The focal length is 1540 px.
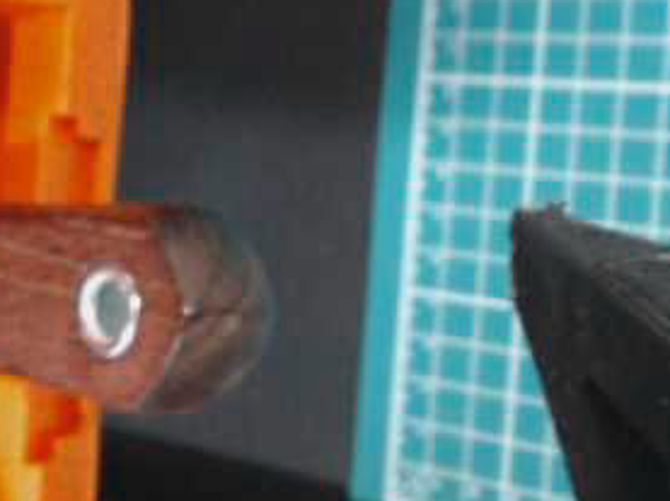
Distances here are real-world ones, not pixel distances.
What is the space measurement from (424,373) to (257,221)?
0.061m

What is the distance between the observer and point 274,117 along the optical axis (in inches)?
15.16

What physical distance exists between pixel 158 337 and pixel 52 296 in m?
0.021

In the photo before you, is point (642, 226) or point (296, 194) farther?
point (296, 194)

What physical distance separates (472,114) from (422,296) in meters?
0.044

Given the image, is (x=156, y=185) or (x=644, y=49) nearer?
(x=644, y=49)

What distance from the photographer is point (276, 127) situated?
1.262ft

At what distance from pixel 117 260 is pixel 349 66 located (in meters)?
0.197

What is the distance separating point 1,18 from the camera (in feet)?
0.846

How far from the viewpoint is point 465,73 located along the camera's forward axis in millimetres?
352

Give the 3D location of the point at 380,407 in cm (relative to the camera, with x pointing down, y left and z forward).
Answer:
(3.7, -1.1, 36.6)

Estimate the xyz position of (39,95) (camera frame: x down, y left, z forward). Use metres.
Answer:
(-0.023, 0.044, 0.228)

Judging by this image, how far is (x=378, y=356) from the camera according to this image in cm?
36.6

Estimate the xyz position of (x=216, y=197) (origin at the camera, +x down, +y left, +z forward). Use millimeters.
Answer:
(-14, 31, 396)

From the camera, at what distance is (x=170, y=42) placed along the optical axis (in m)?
0.405

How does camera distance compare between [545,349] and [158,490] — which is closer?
[545,349]

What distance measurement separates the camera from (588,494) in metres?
0.141

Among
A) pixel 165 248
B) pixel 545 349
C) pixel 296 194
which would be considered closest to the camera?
pixel 545 349

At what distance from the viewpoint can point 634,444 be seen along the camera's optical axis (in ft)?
0.464

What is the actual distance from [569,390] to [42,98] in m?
0.111

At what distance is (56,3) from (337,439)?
174 mm

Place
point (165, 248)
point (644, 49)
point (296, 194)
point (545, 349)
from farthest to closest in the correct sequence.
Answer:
point (296, 194), point (644, 49), point (165, 248), point (545, 349)

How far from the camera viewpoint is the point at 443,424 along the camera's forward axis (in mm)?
356
